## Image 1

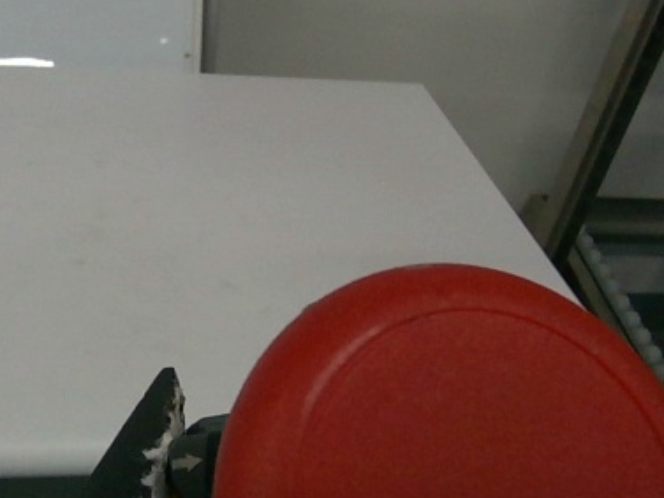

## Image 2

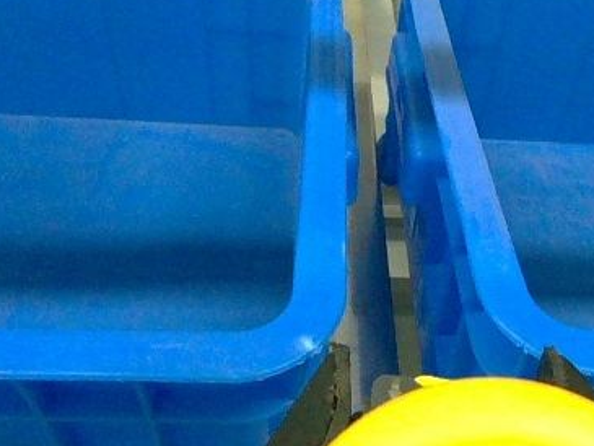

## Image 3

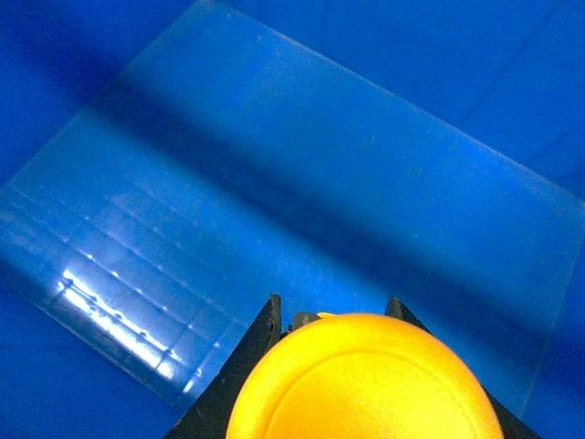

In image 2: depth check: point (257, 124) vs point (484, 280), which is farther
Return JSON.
{"answer": "point (257, 124)"}

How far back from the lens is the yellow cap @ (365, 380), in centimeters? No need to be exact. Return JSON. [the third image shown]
{"answer_cm": 6}

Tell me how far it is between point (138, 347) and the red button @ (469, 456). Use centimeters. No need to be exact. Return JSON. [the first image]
{"answer_cm": 40}

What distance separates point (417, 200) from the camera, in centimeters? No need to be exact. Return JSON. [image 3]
{"answer_cm": 29}

